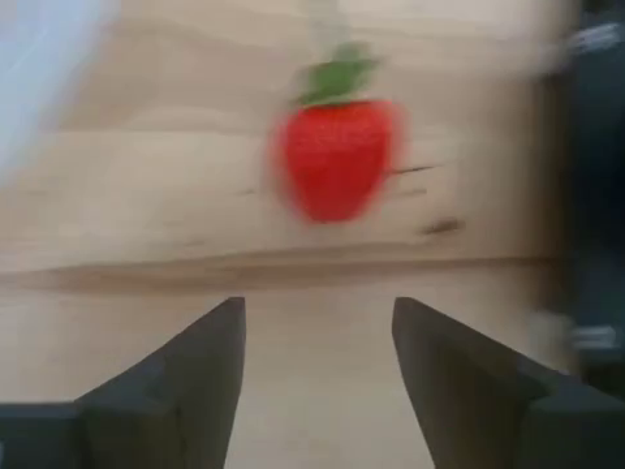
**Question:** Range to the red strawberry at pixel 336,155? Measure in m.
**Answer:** 0.122

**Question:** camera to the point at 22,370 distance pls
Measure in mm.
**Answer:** 131

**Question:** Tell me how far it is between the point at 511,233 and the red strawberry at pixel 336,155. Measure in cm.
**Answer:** 9.4

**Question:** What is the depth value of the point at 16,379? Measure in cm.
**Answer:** 13.0

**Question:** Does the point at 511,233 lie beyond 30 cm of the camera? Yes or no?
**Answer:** no

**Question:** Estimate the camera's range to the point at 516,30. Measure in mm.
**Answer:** 175

